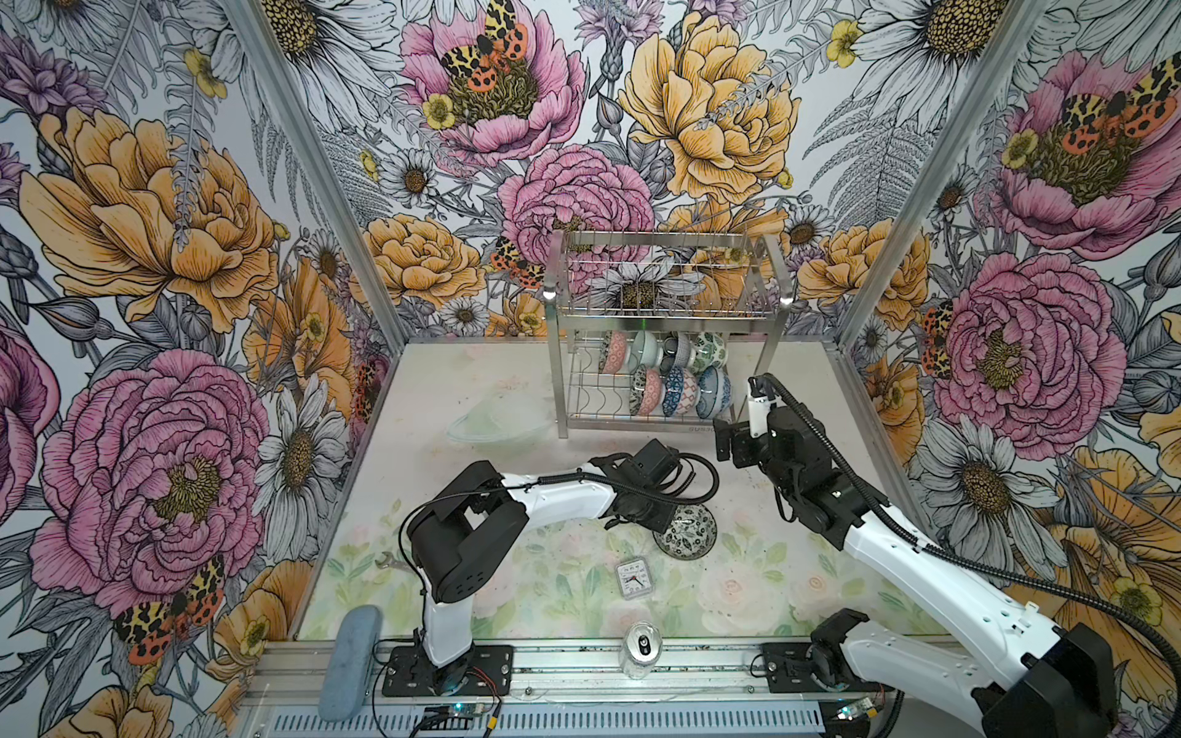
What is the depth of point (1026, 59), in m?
0.74
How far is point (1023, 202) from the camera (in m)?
0.75
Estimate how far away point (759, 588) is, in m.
0.84
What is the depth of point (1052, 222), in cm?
70.5
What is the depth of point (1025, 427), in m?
0.76
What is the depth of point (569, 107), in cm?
84.0
